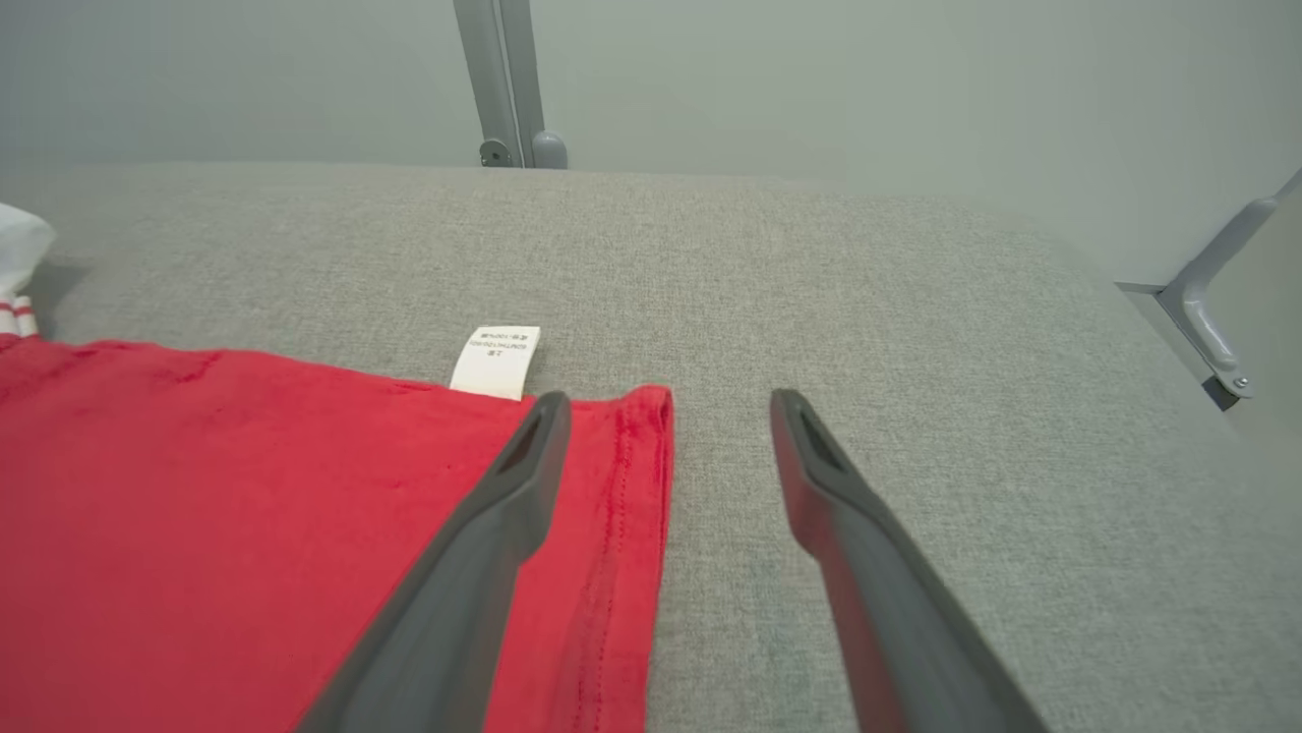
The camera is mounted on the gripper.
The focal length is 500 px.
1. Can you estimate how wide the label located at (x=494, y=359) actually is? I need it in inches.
about 1 in
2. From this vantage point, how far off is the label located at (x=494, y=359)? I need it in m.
about 0.19 m
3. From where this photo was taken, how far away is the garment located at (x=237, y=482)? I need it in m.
about 0.16 m
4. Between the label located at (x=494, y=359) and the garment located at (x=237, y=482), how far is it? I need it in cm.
about 9 cm
